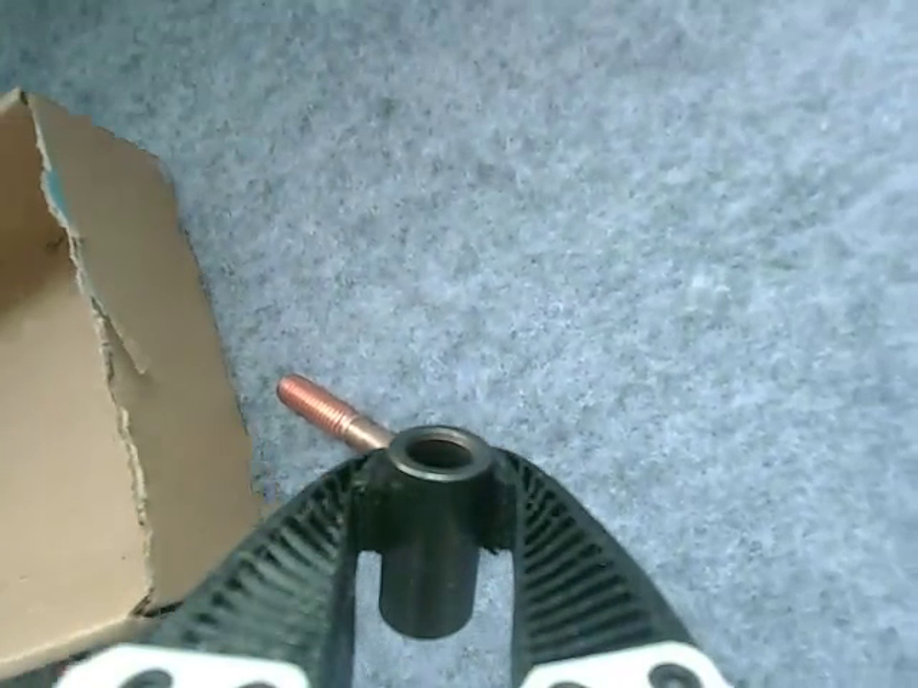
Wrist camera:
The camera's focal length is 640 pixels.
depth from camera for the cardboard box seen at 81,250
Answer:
Maybe 16.9 centimeters.
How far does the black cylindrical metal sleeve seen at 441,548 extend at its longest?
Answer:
close to 4.0 centimeters
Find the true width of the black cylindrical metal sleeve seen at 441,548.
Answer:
Probably around 1.6 centimeters.
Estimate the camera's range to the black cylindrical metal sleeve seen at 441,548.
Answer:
About 11.1 centimeters.
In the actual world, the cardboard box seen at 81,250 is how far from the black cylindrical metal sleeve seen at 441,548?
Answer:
Looks like 12.8 centimeters.
